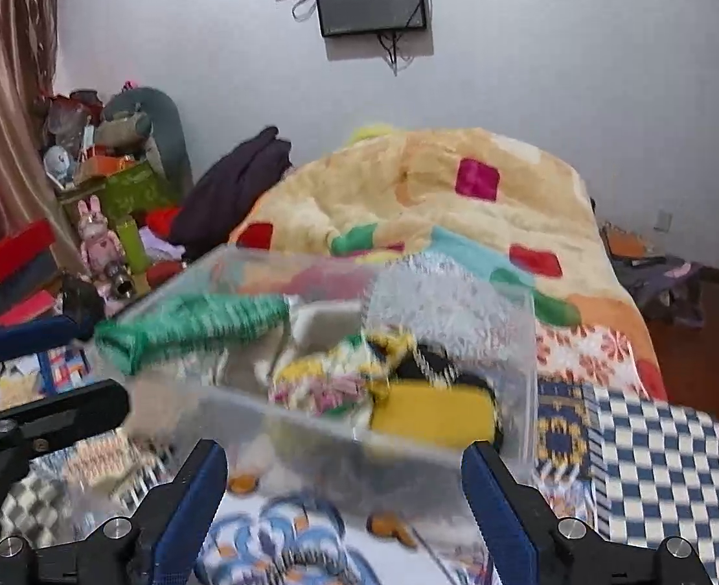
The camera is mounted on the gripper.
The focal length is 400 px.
Query: From where this photo was taken, how far away is the green knitted sock at 188,325 (millimetres)?
Result: 205 millimetres
Query: I want to know how far the spot at pixel 293,54 is from the camera. In millimetres, please.
Result: 1423 millimetres
Query: How far from the camera would you say the yellow patchwork blanket at 418,192 is (millimetres)?
Result: 752 millimetres
Query: Which one's nearer, the spot at pixel 36,537 or the spot at pixel 55,61?
Result: The spot at pixel 36,537
Query: What's the depth to the spot at pixel 379,62 (millimetres)?
Result: 1386 millimetres
